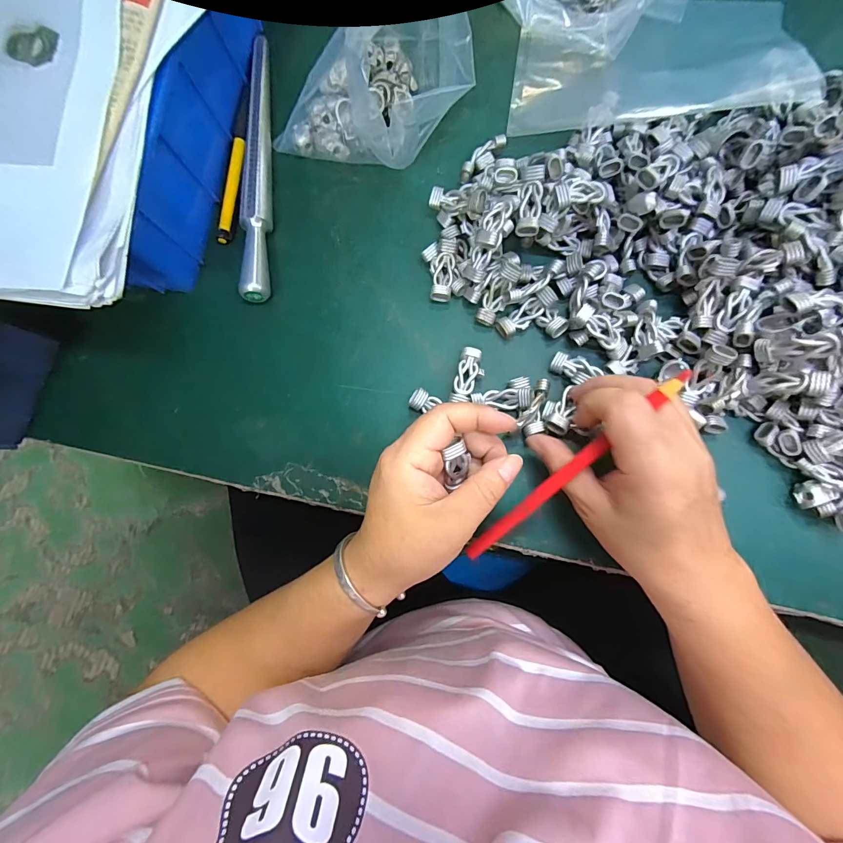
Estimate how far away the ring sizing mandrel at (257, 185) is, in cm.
31.3
